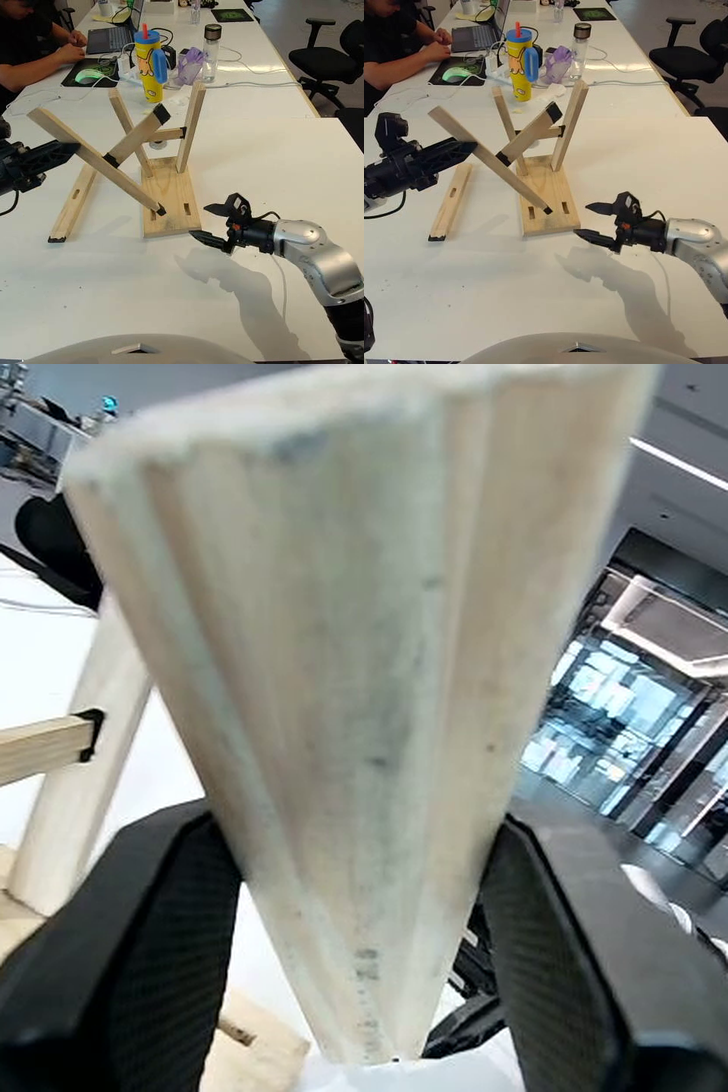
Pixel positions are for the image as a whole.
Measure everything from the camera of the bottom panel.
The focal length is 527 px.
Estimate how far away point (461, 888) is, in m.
0.087
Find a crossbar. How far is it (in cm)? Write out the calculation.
Position in the image: (3, 760)
Edges: (7, 729), (18, 781)
Span in the image = sqrt((18 - 7)^2 + (781 - 729)^2) = 53 px
Physical span: about 2.4 cm
Depth = focal length * physical span / span in the image = 527 * 2.4 / 53 = 23.9 cm
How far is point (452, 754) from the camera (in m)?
0.066
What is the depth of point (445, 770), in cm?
6.7
